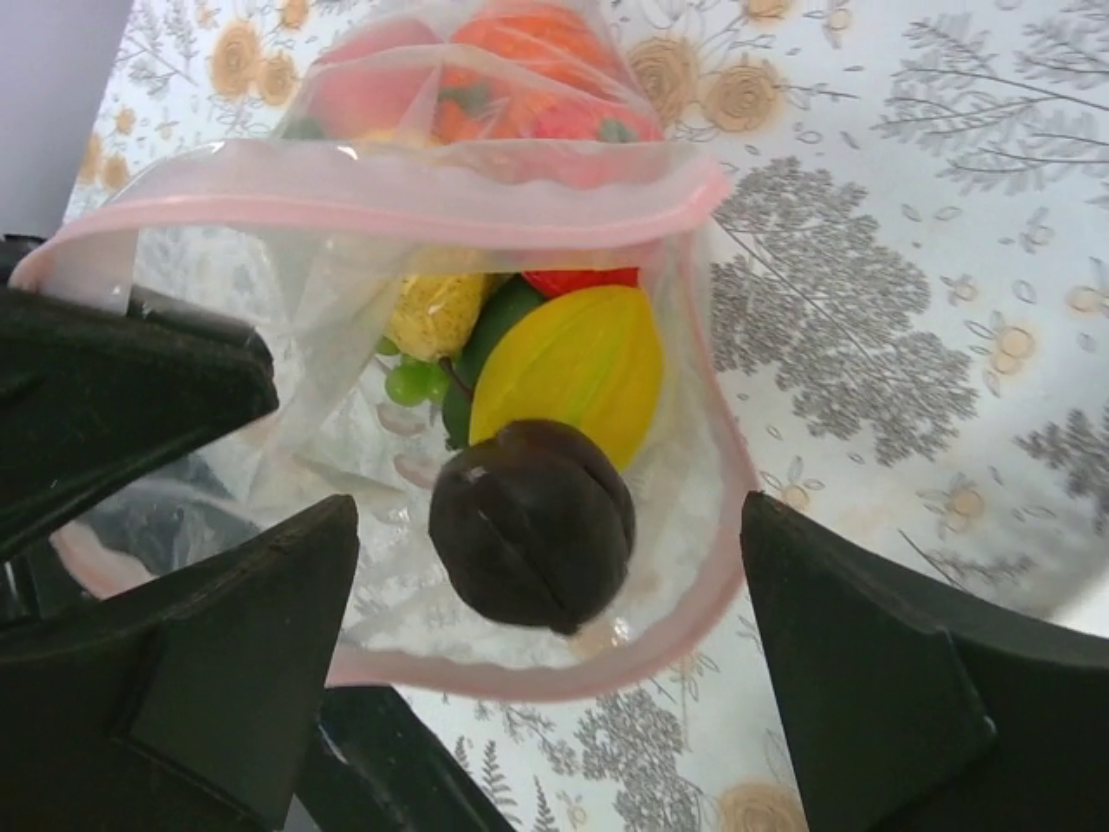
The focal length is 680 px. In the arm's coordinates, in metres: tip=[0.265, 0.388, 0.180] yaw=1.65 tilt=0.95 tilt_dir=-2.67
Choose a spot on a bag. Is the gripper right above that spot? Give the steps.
Bag: pixel (375, 189)
Spot straight below the gripper: (727, 463)
Error right in the image ≈ -0.001 m
Error up in the image ≈ 0.055 m
Image right, in the arm's axes = (cos(yaw), sin(yaw)) = (cos(1.65), sin(1.65)) = (-0.079, 0.997)
Image up, in the arm's axes = (-sin(yaw), cos(yaw)) = (-0.997, -0.079)
Move = error right · image right + error up · image up = -0.001 · (-0.079, 0.997) + 0.055 · (-0.997, -0.079) = (-0.055, -0.005) m
Target = tip + move = (0.265, 0.388) + (-0.055, -0.005) = (0.210, 0.383) m
Length of the move = √((-0.055)² + (-0.005)²) = 0.055 m
Lined up (within 0.02 m)? 0.055 ≥ 0.02, so no
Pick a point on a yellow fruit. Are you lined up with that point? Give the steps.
Yellow fruit: pixel (583, 363)
Spot straight below the gripper: (727, 463)
Error right in the image ≈ -0.028 m
Error up in the image ≈ 0.037 m
Image right, in the arm's axes = (cos(yaw), sin(yaw)) = (cos(1.65), sin(1.65)) = (-0.079, 0.997)
Image up, in the arm's axes = (-sin(yaw), cos(yaw)) = (-0.997, -0.079)
Move = error right · image right + error up · image up = -0.028 · (-0.079, 0.997) + 0.037 · (-0.997, -0.079) = (-0.035, -0.031) m
Target = tip + move = (0.265, 0.388) + (-0.035, -0.031) = (0.230, 0.357) m
Length of the move = √((-0.035)² + (-0.031)²) = 0.047 m
Lined up (within 0.02 m)? 0.047 ≥ 0.02, so no
